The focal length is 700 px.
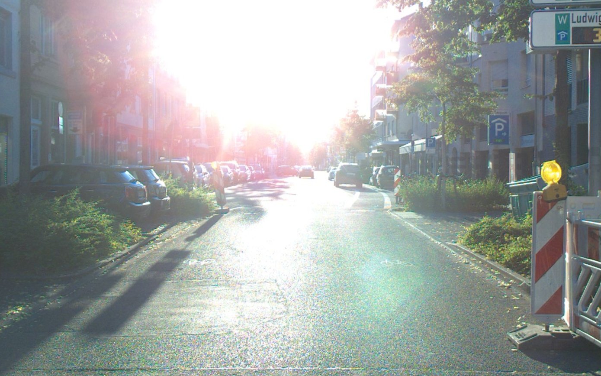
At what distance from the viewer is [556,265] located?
602 centimetres

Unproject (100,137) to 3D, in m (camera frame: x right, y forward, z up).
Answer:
(-9.78, 34.41, 2.34)

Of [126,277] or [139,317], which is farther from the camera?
[126,277]

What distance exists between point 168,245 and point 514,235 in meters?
6.34

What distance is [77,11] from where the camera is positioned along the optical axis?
37.5 ft

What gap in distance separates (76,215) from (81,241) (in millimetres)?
1065

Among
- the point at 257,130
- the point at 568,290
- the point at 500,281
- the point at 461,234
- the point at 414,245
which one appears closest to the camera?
the point at 568,290

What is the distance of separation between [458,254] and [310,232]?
13.6 feet

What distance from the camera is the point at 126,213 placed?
1538cm

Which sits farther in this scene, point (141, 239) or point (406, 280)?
point (141, 239)

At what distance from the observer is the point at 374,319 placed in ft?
22.5

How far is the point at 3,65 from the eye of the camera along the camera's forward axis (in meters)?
24.3

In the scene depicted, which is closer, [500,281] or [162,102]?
[500,281]

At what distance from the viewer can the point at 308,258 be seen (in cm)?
1123

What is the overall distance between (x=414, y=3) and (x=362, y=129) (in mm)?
62364

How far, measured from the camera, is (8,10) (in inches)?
944

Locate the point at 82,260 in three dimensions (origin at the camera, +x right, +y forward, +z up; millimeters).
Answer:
(-3245, 10598, -1034)

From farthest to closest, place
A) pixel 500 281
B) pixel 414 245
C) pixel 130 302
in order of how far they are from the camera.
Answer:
pixel 414 245 > pixel 500 281 > pixel 130 302

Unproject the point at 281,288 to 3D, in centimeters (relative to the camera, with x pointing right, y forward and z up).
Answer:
(-24, 873, -119)

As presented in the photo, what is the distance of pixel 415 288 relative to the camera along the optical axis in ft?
28.6

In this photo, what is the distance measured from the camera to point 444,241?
13.7 meters

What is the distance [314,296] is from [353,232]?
7370 millimetres

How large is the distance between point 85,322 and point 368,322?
9.31 ft
